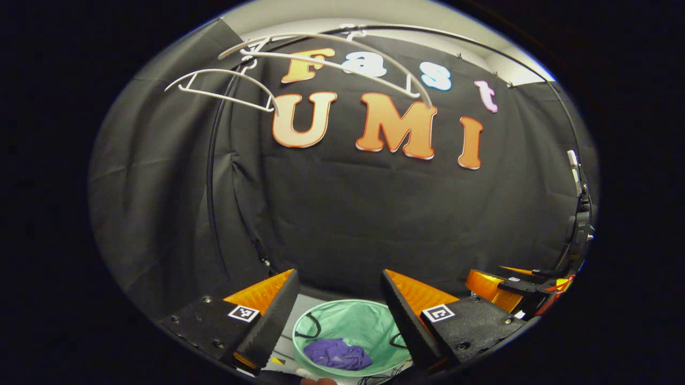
<question>The mint-green round hamper near (353, 324): less than 800 millimetres from camera?</question>
<answer>Yes</answer>
<question>Let me know the depth of pixel (460, 265). Answer in a sentence.</question>
<answer>It's about 682 millimetres away.</answer>
<question>What's the camera depth reading for pixel (472, 172)? Answer in a sentence.</question>
<answer>It's about 621 millimetres away.</answer>
<question>Depth reading at pixel (294, 156)? Answer in a sentence.</question>
<answer>That's 744 millimetres.</answer>
<question>Pixel (404, 132) — depth? Tell me briefly.</question>
<answer>648 millimetres.</answer>
